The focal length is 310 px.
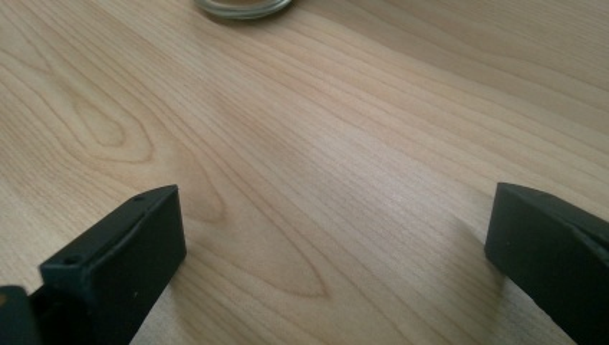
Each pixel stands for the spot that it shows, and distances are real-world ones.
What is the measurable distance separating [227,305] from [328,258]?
4.1cm

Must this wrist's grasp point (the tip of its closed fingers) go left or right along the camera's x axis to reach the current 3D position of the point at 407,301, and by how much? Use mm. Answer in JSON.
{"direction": "right", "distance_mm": 29}

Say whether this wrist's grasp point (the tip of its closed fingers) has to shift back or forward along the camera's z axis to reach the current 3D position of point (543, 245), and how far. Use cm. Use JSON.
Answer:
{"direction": "back", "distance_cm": 3.9}

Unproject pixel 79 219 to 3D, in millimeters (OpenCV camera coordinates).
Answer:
(-92, 19, 127)

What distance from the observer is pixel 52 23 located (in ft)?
0.586

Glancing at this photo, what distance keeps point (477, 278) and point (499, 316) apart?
0.014m

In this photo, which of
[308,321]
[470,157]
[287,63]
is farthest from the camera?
[287,63]

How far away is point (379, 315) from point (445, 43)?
0.481 feet

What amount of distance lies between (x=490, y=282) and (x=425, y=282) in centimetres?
2.5

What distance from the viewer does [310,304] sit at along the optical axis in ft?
0.371

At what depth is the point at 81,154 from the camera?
0.140 metres

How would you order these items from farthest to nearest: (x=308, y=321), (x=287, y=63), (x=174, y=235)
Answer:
(x=287, y=63) → (x=308, y=321) → (x=174, y=235)

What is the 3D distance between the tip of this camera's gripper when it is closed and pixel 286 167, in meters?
0.031

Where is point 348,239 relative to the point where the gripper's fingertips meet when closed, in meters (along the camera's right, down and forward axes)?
(0.009, 0.020, 0.011)

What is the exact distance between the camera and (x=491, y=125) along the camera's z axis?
14.8 centimetres

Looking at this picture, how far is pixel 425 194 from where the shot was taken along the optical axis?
0.132 m

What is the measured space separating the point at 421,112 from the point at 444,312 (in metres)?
0.089

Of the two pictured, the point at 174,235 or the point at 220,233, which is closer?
the point at 174,235

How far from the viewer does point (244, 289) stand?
0.377 feet

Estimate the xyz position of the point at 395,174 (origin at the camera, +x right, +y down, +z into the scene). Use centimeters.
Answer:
(4.0, 0.1, 13.6)

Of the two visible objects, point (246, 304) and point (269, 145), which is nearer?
point (246, 304)

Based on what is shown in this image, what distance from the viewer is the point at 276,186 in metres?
0.134

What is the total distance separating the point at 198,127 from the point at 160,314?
80mm

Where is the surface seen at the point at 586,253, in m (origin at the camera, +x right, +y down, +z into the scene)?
(0.057, 0.016, 0.062)

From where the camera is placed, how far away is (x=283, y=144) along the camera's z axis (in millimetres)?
143

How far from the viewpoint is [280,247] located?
0.400 ft
